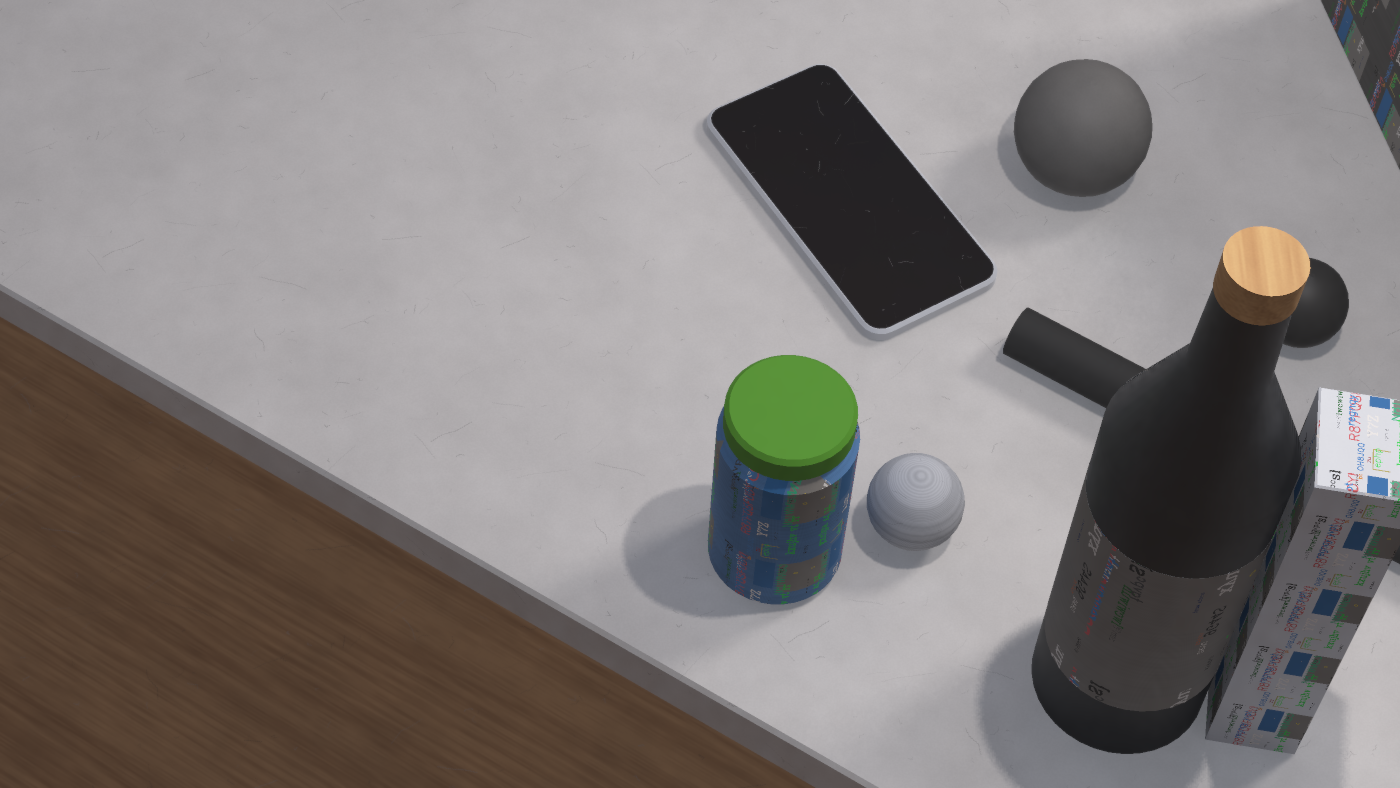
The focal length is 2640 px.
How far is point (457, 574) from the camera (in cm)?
119.4
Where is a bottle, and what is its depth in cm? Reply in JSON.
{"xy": [1176, 514], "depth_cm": 97.6}
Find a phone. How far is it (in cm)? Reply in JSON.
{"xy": [851, 201], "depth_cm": 128.4}
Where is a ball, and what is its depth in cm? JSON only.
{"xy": [1083, 128], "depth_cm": 125.0}
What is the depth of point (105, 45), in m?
1.33
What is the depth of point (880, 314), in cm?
124.6
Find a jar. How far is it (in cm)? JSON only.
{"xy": [782, 479], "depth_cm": 107.8}
